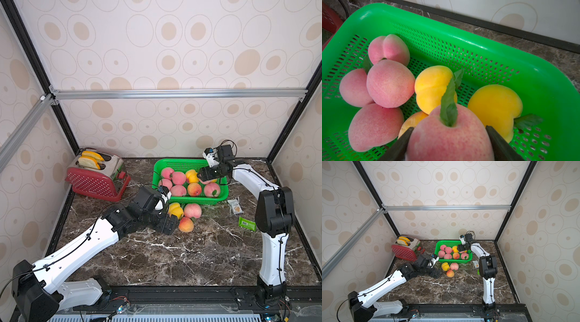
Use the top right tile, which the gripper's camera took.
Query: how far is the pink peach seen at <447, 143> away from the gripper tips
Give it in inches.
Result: 1.5
